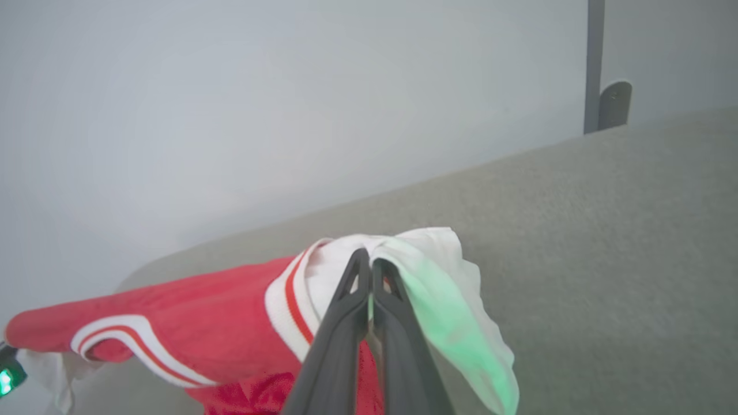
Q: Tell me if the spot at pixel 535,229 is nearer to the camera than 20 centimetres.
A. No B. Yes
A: A
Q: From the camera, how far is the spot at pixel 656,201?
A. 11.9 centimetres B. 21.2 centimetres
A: B
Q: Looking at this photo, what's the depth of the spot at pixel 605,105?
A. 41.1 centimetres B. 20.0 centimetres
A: A
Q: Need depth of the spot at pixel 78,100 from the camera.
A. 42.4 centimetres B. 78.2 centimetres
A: A
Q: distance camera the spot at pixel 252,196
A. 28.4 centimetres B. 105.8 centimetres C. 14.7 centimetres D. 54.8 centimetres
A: D
